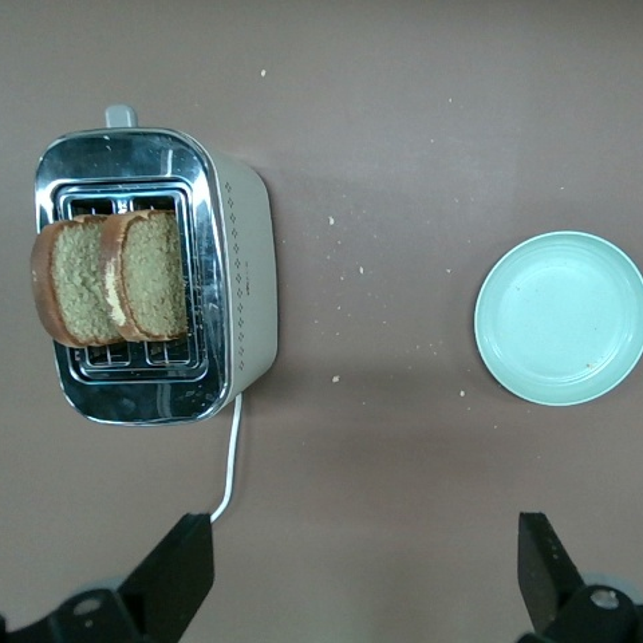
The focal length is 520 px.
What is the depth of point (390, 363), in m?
0.62
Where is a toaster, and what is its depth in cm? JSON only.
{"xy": [119, 168], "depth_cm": 41.3}
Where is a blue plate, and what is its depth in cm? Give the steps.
Location: (563, 307)
Edges: (562, 232), (562, 405)
Apparent span = 405 - 232 = 173 px
Real span ~ 19.9 cm
Distance from the camera = focal length * real span / apparent span = 520 * 19.9 / 173 = 59.8 cm
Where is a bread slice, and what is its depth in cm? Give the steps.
Location: (141, 241)
Edges: (136, 212), (149, 339)
Apparent span = sqrt((149 - 136)**2 + (339 - 212)**2) = 128 px
Real span ~ 9.9 cm
Distance from the camera = focal length * real span / apparent span = 520 * 9.9 / 128 = 40.2 cm
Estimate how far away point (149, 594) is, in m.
0.11
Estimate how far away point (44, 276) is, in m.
0.38
